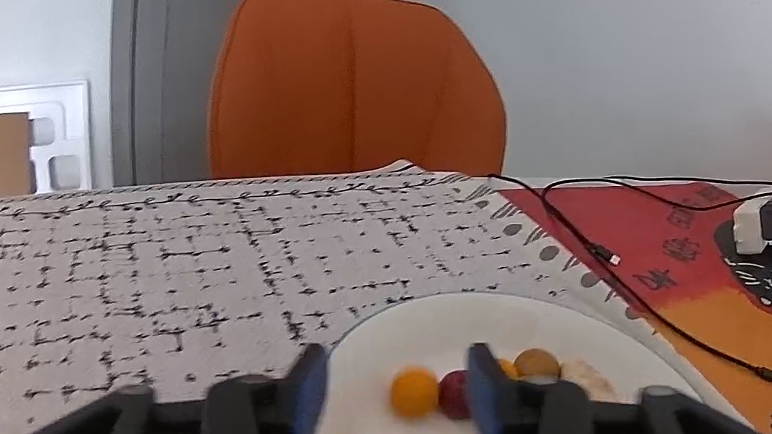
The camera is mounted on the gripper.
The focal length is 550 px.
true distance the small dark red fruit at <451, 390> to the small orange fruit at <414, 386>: 2cm
